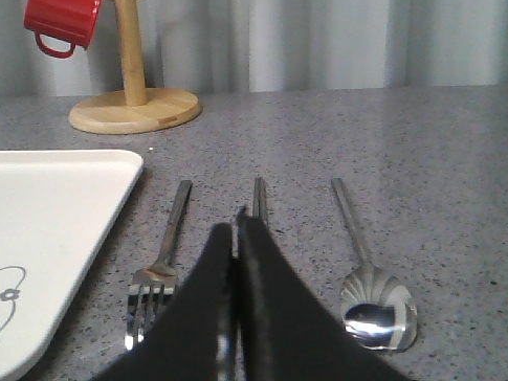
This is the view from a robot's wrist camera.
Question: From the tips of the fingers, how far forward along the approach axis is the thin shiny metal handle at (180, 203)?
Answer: ~0.238m

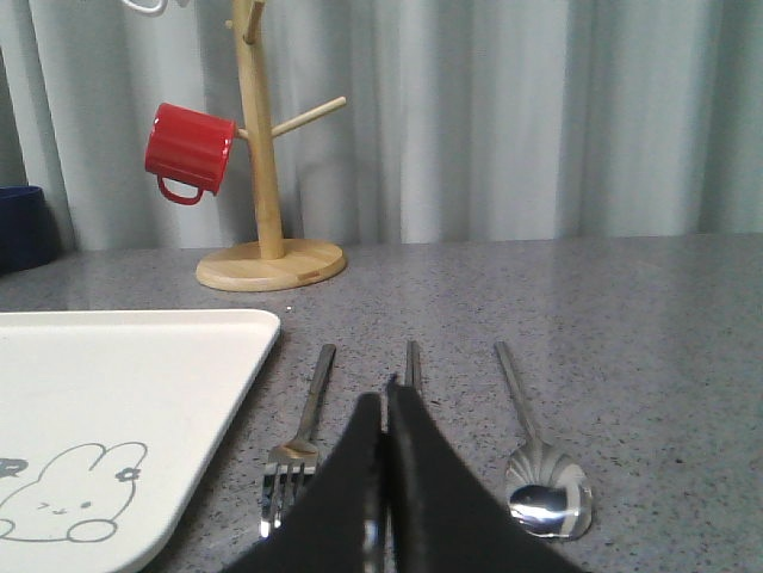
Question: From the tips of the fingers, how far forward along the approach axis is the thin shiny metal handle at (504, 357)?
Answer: ~0.250m

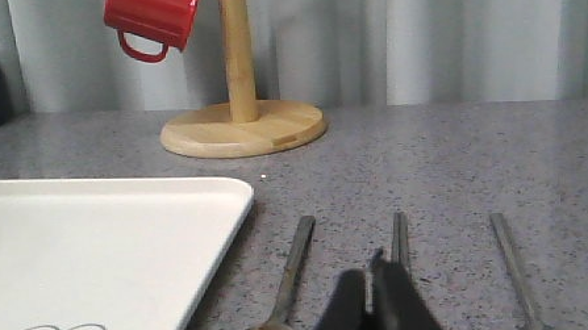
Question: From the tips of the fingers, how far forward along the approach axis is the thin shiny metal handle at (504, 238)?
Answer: ~0.239m

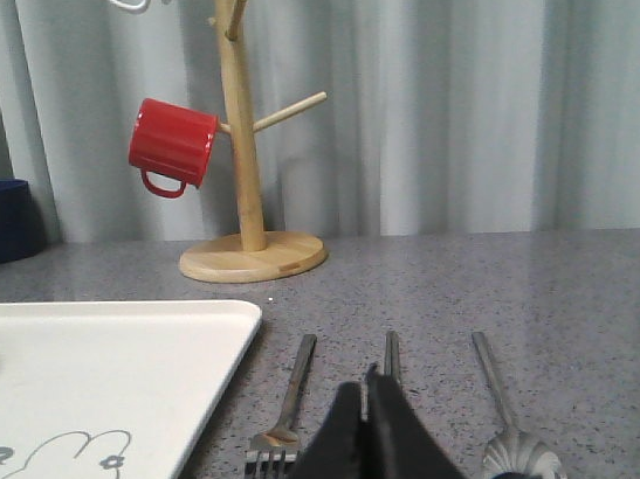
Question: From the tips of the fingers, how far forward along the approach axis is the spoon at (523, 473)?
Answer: ~0.111m

